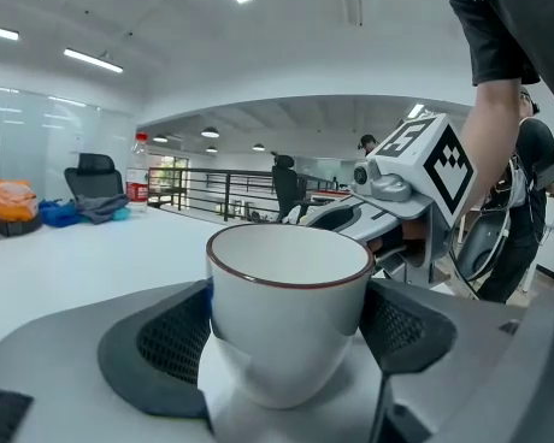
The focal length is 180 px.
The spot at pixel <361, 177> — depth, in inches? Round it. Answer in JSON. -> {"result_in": 7}
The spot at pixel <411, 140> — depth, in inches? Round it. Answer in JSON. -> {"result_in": 5}
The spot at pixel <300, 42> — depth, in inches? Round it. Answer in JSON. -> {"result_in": 79}
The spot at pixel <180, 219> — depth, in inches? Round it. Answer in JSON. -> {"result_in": 19}
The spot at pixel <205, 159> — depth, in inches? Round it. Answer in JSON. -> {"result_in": 208}
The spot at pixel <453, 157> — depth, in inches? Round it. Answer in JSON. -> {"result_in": 4}
